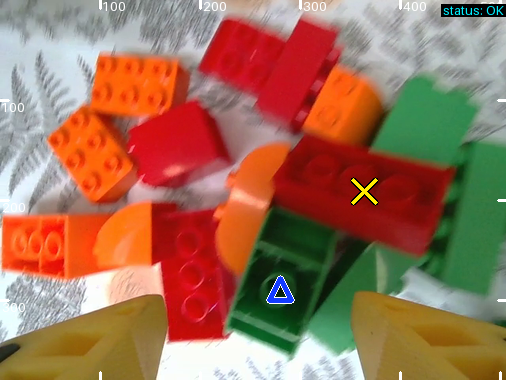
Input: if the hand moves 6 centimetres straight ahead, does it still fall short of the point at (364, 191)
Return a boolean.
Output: false
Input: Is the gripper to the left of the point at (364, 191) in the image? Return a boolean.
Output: true
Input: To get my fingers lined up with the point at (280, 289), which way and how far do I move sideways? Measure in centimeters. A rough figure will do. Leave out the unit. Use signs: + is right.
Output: 1
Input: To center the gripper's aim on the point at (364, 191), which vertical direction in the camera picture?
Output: up
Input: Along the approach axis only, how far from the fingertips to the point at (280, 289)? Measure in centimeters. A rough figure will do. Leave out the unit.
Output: 3
